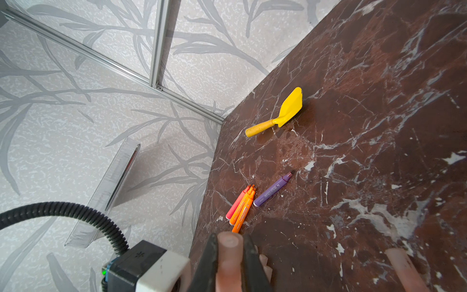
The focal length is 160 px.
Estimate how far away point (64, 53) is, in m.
0.70
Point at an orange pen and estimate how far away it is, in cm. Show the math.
Position in the image: (234, 218)
Opposite edges: (230, 224), (251, 187)
Apparent size = √((251 − 230)² + (224 − 187)²) = 43 px
Actual size ≈ 10.9 cm
Distance from the camera = focal length × actual size ÷ apparent size = 160 × 10.9 ÷ 43 = 40.6 cm
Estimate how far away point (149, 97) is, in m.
0.82
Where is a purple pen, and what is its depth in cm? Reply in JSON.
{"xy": [279, 184], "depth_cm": 33.2}
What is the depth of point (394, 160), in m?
0.19
